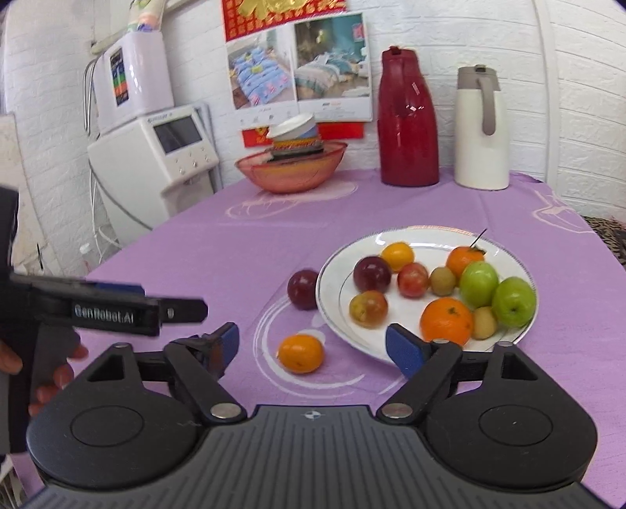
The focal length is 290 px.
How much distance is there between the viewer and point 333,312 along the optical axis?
23.6 cm

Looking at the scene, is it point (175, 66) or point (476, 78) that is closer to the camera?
point (476, 78)

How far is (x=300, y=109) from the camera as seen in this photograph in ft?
2.221

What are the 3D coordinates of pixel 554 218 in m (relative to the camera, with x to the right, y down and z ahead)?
(0.399, -0.061, 0.359)

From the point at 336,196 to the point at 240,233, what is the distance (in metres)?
0.209

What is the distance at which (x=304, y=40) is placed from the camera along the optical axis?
1.892 ft

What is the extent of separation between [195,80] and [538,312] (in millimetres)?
994

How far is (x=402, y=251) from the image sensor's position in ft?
0.902

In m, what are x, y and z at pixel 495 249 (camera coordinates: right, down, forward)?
(0.189, -0.006, 0.262)

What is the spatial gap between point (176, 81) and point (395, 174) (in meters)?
0.770

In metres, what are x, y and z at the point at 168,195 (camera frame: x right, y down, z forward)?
(-0.407, -0.166, 0.736)

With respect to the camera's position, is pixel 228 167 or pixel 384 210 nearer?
pixel 384 210

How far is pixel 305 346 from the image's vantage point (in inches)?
8.02

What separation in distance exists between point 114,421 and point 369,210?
1.532 ft

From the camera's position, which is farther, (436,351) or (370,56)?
(370,56)

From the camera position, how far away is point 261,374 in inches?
8.46

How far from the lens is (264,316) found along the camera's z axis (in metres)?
0.278

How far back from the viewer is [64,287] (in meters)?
0.111

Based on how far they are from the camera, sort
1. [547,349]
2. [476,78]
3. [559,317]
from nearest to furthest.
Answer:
[547,349], [559,317], [476,78]

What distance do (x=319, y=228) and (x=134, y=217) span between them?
70.9 cm

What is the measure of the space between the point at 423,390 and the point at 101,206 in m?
1.230

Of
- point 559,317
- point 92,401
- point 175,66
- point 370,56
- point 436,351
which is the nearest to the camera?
point 92,401

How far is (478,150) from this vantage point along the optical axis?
0.479 meters
